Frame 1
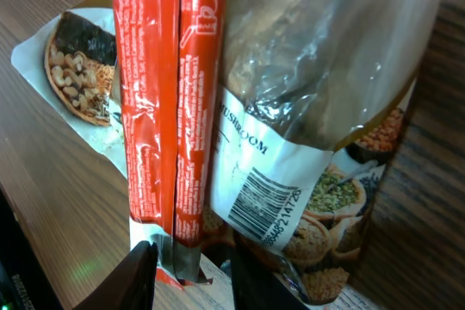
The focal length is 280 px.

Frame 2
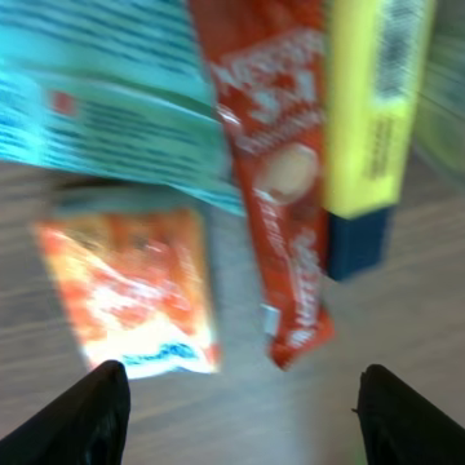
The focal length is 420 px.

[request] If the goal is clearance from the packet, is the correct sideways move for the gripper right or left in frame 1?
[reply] Left.
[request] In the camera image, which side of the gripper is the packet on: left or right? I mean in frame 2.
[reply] Left.
